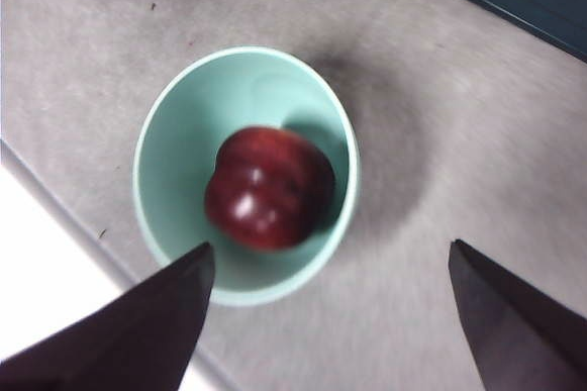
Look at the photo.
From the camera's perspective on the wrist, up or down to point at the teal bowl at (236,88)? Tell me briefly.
Up.
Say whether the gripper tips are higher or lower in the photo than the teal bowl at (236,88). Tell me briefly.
The gripper tips are lower in the photo.
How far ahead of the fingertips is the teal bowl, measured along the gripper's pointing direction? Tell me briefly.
5.6 in ahead.
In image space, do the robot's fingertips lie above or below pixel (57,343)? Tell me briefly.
In the shot, the robot's fingertips are above pixel (57,343).
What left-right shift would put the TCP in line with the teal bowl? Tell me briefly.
2.1 in to the left.
